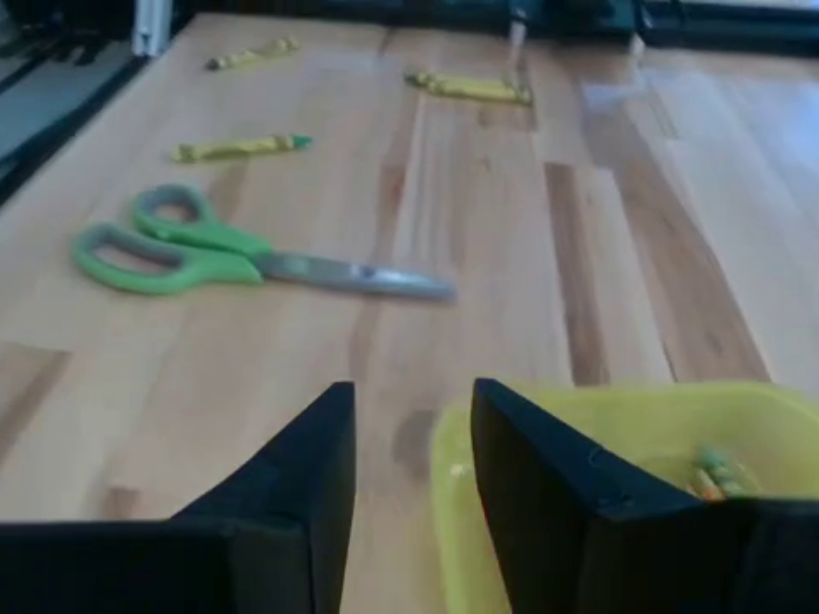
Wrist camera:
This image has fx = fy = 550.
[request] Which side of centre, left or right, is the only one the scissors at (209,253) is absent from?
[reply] right
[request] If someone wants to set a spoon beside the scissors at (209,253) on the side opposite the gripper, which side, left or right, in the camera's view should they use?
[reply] left
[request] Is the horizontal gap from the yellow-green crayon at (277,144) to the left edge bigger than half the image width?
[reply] no
